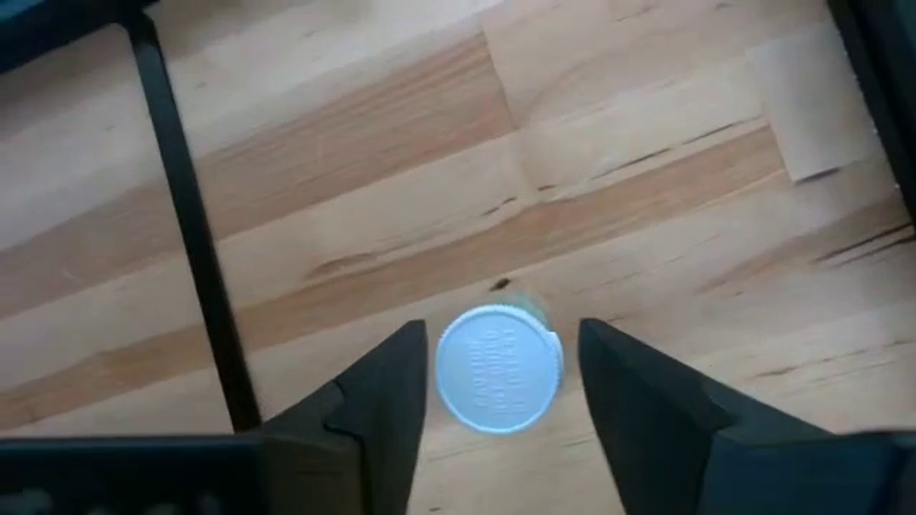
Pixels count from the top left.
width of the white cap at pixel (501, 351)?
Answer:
About 2.7 centimetres
